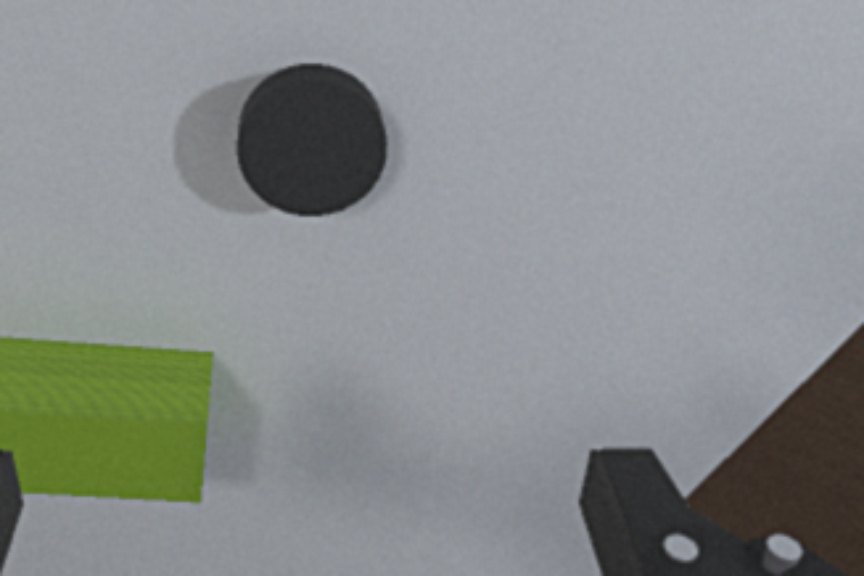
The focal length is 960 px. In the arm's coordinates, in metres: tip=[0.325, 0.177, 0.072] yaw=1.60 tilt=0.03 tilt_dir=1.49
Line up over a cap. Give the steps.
Cap: at (310, 141)
Going straight down, the gripper lands at: (289, 141)
Offset right in the picture: about 0.005 m
Offset up in the picture: about 0.000 m
Picture right, in the arm's axes = (cos(yaw), sin(yaw)) = (cos(1.60), sin(1.60)) = (-0.029, 1.000)
Picture up, in the arm's axes = (-sin(yaw), cos(yaw)) = (-1.000, -0.029)
Move = offset right * picture right + offset up * picture up = 0.005 * (-0.029, 1.000) + 0.000 * (-1.000, -0.029) = (0.000, 0.005) m
Target = tip + move = (0.325, 0.177) + (0.000, 0.005) = (0.325, 0.182) m
Length of the move = sqrt(0.000^2 + 0.005^2) = 0.005 m
Lined up before the move (within 0.02 m)? 0.005 < 0.02, so yes
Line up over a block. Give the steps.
Block: at (75, 413)
Going straight down, the gripper lands at: (289, 141)
Offset right in the picture: about -0.067 m
Offset up in the picture: about -0.081 m
Picture right, in the arm's axes = (cos(yaw), sin(yaw)) = (cos(1.60), sin(1.60)) = (-0.029, 1.000)
Picture up, in the arm's axes = (-sin(yaw), cos(yaw)) = (-1.000, -0.029)
Move = offset right * picture right + offset up * picture up = -0.067 * (-0.029, 1.000) + (-0.081) * (-1.000, -0.029) = (0.083, -0.065) m
Target = tip + move = (0.325, 0.177) + (0.083, -0.065) = (0.408, 0.112) m
Length of the move = sqrt(0.083^2 + (-0.065)^2) = 0.105 m
Lined up before the move (within 0.02 m)? 0.105 >= 0.02, so no
